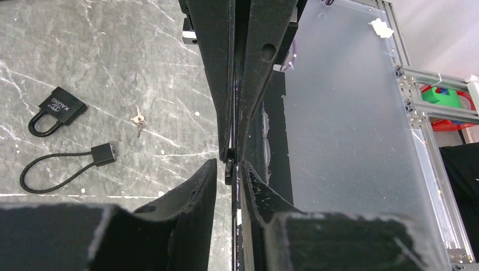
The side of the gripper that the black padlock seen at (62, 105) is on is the left.
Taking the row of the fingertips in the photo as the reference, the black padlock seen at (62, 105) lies above it.
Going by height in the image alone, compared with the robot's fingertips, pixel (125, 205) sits lower.
